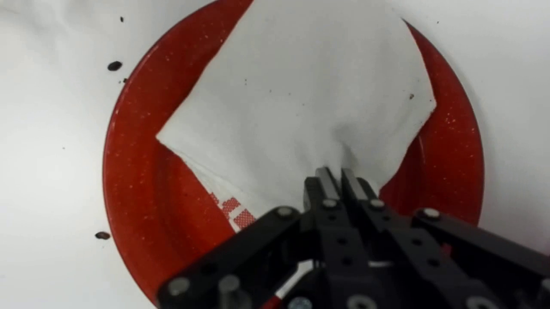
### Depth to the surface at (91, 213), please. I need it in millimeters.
257 millimeters

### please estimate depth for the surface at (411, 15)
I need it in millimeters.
240 millimeters

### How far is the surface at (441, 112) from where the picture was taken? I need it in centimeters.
21.1 centimeters

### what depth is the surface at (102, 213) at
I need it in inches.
10.1 inches

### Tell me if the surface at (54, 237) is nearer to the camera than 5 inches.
No

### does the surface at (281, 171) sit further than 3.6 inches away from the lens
Yes

